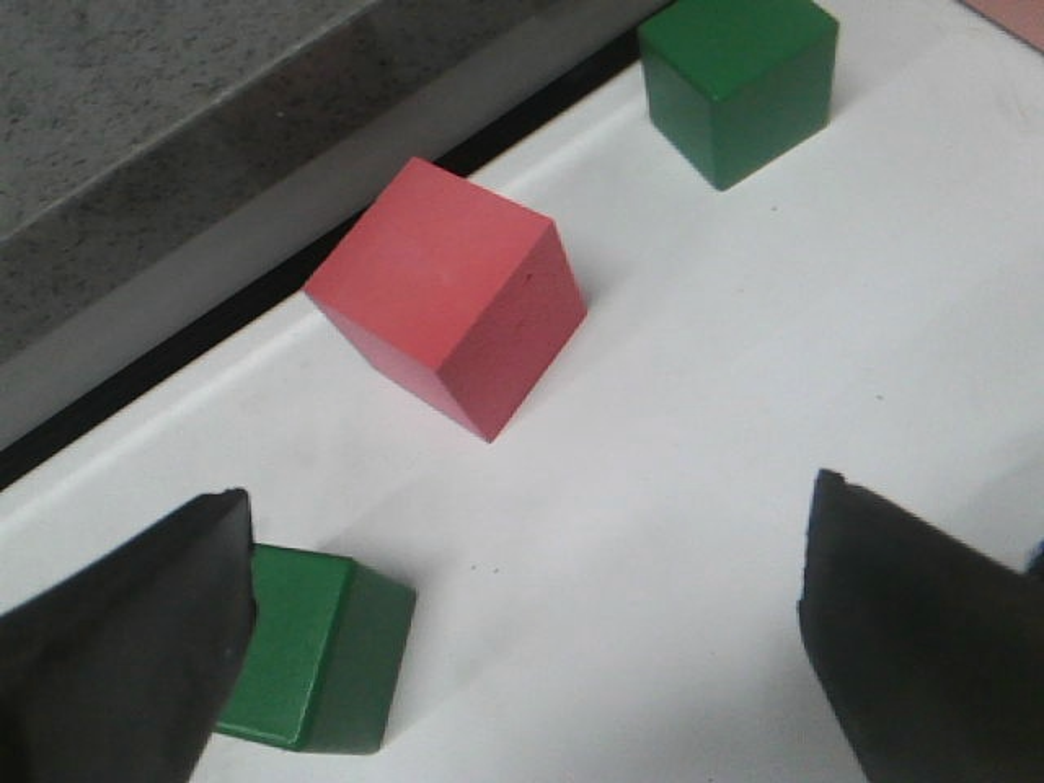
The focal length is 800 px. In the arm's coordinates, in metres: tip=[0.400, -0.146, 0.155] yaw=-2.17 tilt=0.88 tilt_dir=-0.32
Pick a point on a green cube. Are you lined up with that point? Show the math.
Green cube: pixel (738, 69)
Spot straight below the gripper: (654, 687)
Offset right in the picture ~ 0.045 m
Offset up in the picture ~ 0.181 m
Picture right, in the arm's axes = (cos(yaw), sin(yaw)) = (cos(-2.17), sin(-2.17)) = (-0.564, -0.826)
Picture up, in the arm's axes = (-sin(yaw), cos(yaw)) = (0.826, -0.564)
Move = offset right * picture right + offset up * picture up = 0.045 * (-0.564, -0.826) + 0.181 * (0.826, -0.564) = (0.124, -0.139) m
New position = tip + move = (0.400, -0.146) + (0.124, -0.139) = (0.524, -0.285) m
Length of the move = sqrt(0.124**2 + (-0.139)**2) = 0.186 m
Lined up (within 0.02 m)? 0.186 >= 0.02, so no
